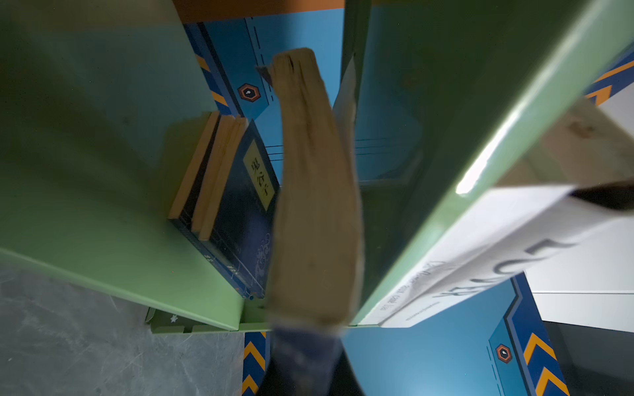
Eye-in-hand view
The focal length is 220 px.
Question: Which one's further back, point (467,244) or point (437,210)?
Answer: Point (467,244).

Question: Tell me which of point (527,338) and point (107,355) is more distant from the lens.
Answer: Point (527,338).

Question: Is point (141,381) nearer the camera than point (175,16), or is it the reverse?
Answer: Point (175,16).

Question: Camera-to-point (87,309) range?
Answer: 8.7 in.

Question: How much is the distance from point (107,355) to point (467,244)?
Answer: 13.7 in.

